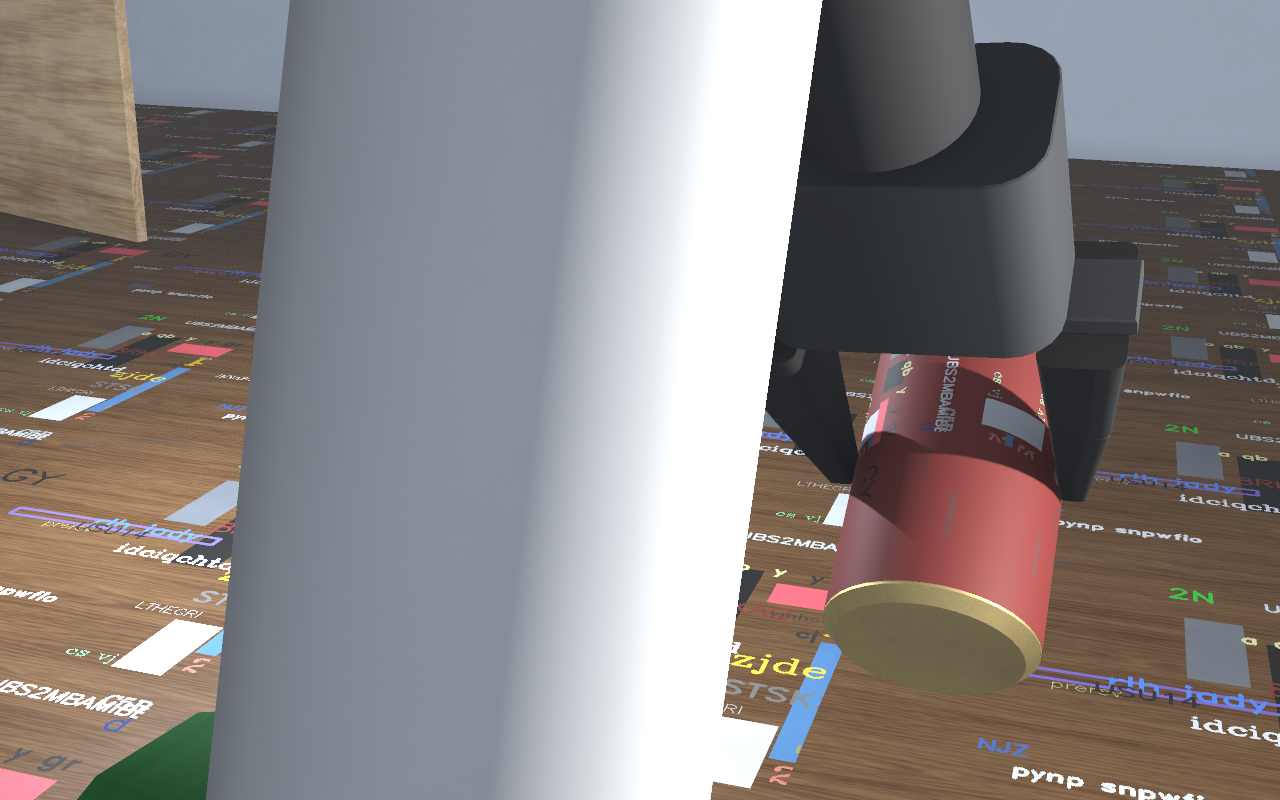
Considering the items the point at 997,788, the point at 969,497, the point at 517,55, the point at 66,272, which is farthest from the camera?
the point at 66,272

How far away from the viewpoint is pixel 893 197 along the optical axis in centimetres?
34.3

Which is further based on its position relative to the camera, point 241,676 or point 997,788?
point 997,788

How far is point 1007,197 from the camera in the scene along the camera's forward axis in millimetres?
335

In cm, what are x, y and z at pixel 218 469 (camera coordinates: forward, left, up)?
(104.8, 30.0, -4.9)

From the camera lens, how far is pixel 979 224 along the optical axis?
0.343 m

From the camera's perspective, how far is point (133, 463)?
1.057m

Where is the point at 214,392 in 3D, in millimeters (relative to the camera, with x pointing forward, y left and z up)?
(1214, 351, 6)

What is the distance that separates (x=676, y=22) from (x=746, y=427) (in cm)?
6.0

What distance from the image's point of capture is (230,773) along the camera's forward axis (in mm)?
215

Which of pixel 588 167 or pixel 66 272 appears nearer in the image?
pixel 588 167

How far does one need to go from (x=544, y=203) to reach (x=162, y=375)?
1138 millimetres

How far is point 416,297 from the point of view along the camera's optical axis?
19.2 centimetres

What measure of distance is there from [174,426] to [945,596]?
2.760 feet

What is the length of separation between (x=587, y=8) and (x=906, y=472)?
0.933 ft

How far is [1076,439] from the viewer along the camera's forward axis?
1.374 ft

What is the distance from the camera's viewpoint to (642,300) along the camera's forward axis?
0.195 metres
